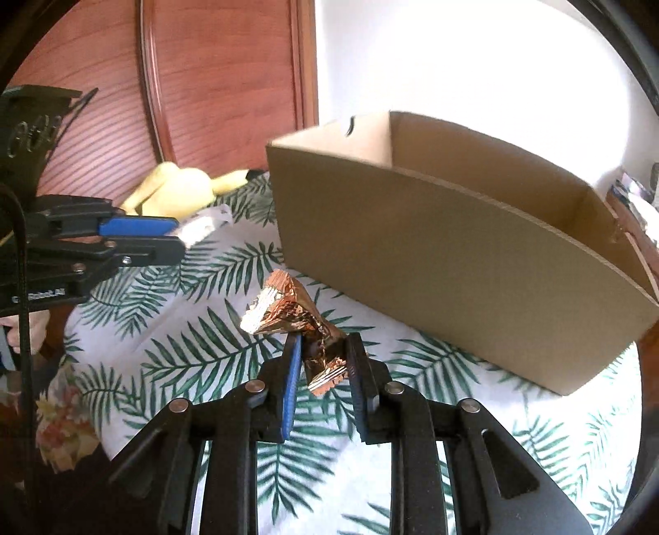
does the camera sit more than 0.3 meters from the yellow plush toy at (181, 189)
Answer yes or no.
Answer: Yes
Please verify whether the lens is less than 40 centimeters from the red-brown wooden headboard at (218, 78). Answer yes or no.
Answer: No
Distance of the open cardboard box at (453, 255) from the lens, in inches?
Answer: Approximately 5.0 inches
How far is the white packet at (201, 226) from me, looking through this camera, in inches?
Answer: Approximately 5.6 inches
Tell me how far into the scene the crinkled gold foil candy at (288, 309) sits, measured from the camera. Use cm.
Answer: Approximately 11.6 centimeters
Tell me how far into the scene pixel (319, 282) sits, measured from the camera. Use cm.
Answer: Approximately 22.9 centimeters
